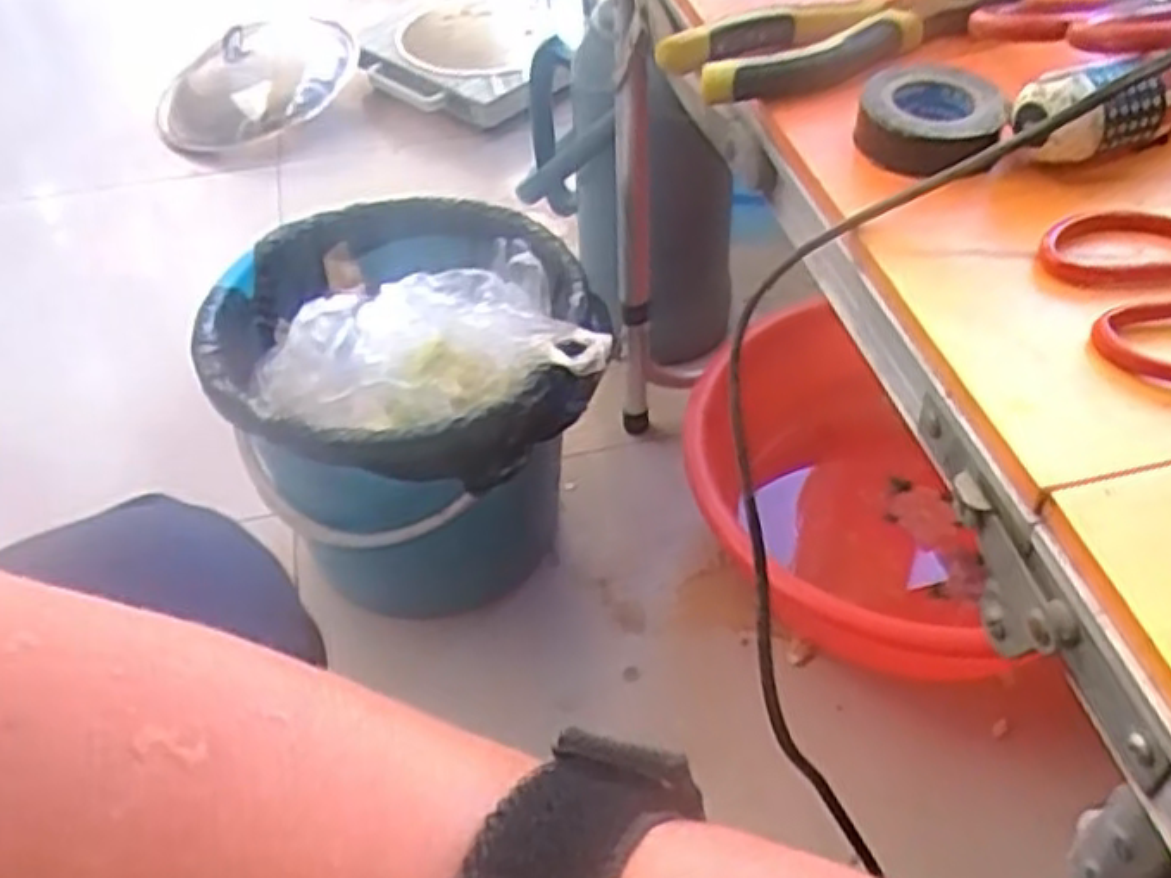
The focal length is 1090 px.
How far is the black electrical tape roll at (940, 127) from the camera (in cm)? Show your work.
Opposite edges: (854, 121), (1008, 121)
Actual size ≈ 5.7 cm
Size in the image = 1008 - 854 = 154 px
Distance from the camera = focal length × actual size / size in the image = 1090 × 5.7 / 154 = 40.3 cm
